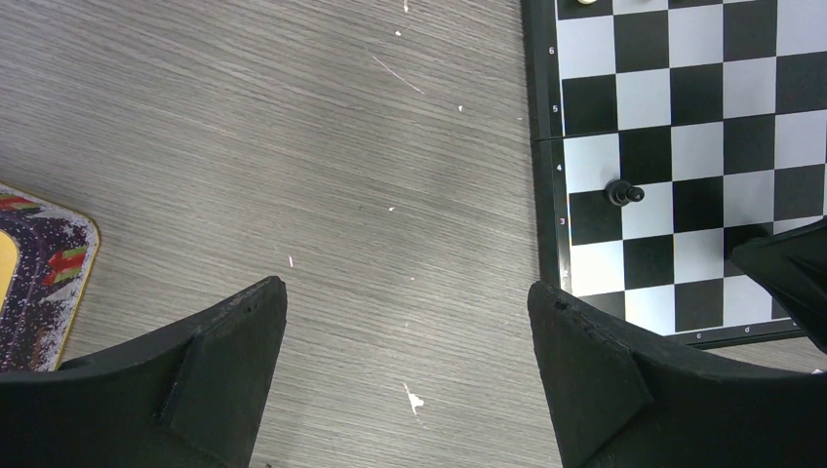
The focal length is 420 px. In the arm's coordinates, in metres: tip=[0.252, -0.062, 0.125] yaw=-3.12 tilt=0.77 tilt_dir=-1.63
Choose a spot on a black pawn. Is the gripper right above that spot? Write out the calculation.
Black pawn: pixel (624, 194)
Going straight down, the gripper lands at: (394, 246)
Offset right in the image ≈ 0.132 m
Offset up in the image ≈ 0.032 m
Image right, in the arm's axes = (cos(yaw), sin(yaw)) = (cos(-3.12), sin(-3.12)) = (-1.000, -0.022)
Image up, in the arm's axes = (-sin(yaw), cos(yaw)) = (0.022, -1.000)
Move = offset right * image right + offset up * image up = 0.132 * (-1.000, -0.022) + 0.032 * (0.022, -1.000) = (-0.131, -0.035) m
New position = tip + move = (0.252, -0.062) + (-0.131, -0.035) = (0.121, -0.097) m
Distance to move = sqrt((-0.131)^2 + (-0.035)^2) = 0.136 m
Lined up (within 0.02 m)? 0.136 >= 0.02, so no
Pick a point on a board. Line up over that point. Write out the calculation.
Board: pixel (679, 83)
Going straight down, the gripper lands at: (394, 246)
Offset right in the image ≈ 0.163 m
Offset up in the image ≈ 0.096 m
Image right, in the arm's axes = (cos(yaw), sin(yaw)) = (cos(-3.12), sin(-3.12)) = (-1.000, -0.022)
Image up, in the arm's axes = (-sin(yaw), cos(yaw)) = (0.022, -1.000)
Move = offset right * image right + offset up * image up = 0.163 * (-1.000, -0.022) + 0.096 * (0.022, -1.000) = (-0.161, -0.100) m
New position = tip + move = (0.252, -0.062) + (-0.161, -0.100) = (0.091, -0.162) m
Distance to move = sqrt((-0.161)^2 + (-0.100)^2) = 0.190 m
Lined up already (within 0.02 m)? 0.190 >= 0.02, so no
